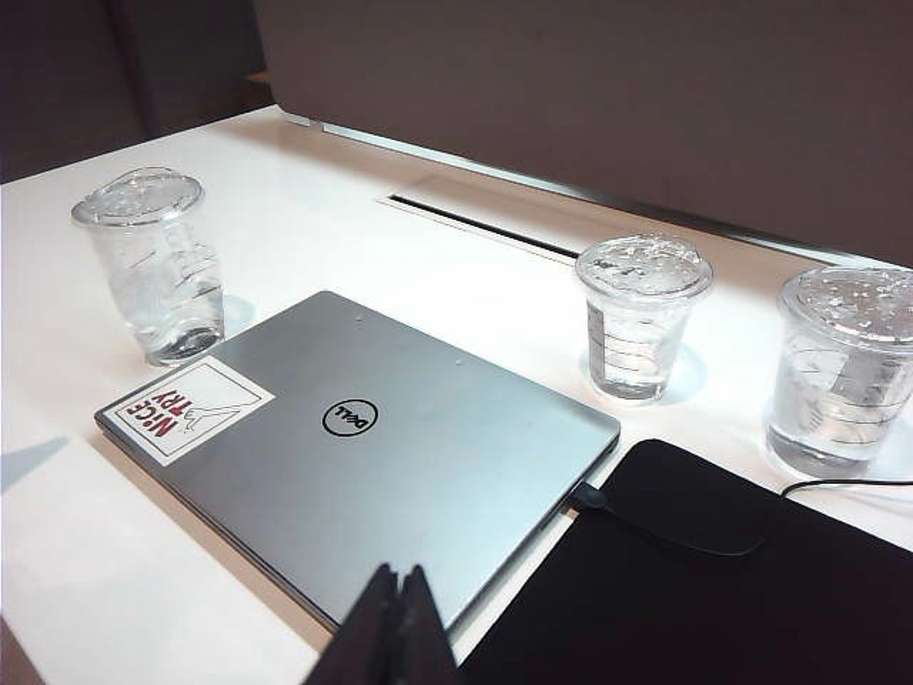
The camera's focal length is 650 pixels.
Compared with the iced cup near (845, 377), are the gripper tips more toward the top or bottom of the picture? bottom
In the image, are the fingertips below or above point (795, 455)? below
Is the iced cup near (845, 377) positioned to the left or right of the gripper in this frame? right
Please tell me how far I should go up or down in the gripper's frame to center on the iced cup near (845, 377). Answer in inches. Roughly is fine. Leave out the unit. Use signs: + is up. -5
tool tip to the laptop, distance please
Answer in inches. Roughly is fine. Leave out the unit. 14
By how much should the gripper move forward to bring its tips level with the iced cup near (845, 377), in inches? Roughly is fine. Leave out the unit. 10
